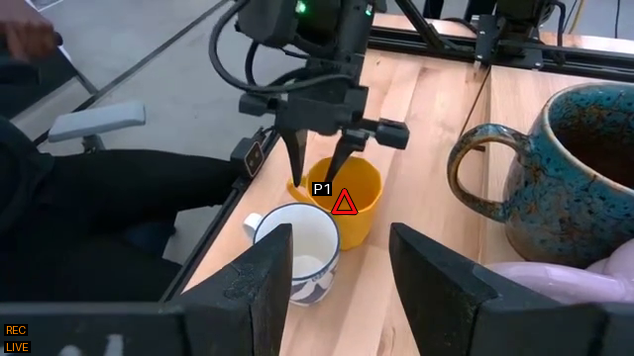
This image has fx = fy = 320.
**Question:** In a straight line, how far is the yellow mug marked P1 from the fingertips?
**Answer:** 12.9 in.

